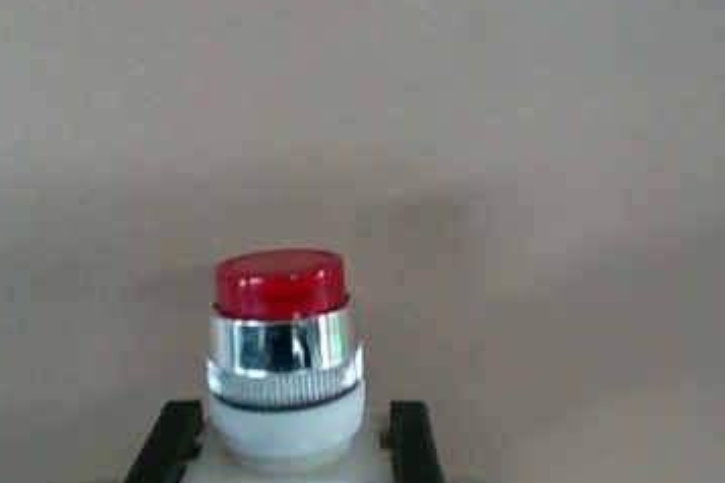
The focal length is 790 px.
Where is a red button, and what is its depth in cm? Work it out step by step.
Pixel: (287, 283)
Opposite edges: (216, 285), (344, 285)
Apparent size = 344 - 216 = 128 px
Actual size ~ 2.3 cm
Depth = focal length * actual size / apparent size = 790 * 2.3 / 128 = 14.2 cm
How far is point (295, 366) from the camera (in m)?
0.14
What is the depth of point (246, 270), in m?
0.14
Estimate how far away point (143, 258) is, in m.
0.19
